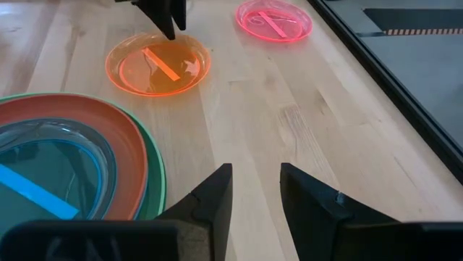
(1) In a straight line, how far is the small orange plate at (156, 66) from the fingertips?
Solution: About 0.317 metres.
